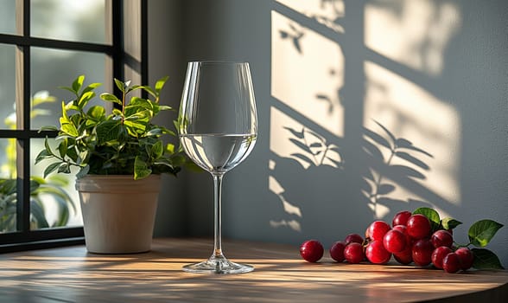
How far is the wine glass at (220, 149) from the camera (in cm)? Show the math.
Endpoints: (218, 61), (218, 273)
Physical size ≈ 21.8 cm
Size in pixels = 273 - 61 = 212 px
Focal length ≈ 1080 px
Depth = focal length · physical size / size in pixels = 1080 · 21.8 / 212 = 111.1 cm
